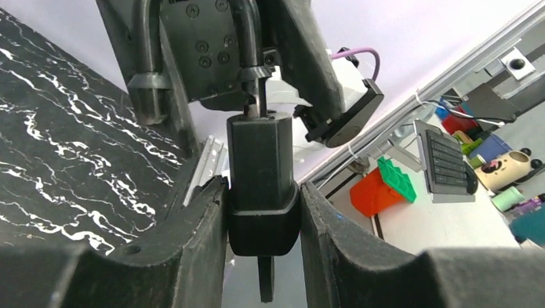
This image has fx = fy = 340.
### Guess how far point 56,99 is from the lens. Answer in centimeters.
Approx. 65.5 centimeters.

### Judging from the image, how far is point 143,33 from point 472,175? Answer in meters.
Approx. 1.114 meters.

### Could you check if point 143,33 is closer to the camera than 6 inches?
Yes.

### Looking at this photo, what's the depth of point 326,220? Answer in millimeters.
Approx. 95 millimeters.

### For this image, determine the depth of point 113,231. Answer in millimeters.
Approx. 578 millimeters.

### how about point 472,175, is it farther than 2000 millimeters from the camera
No.

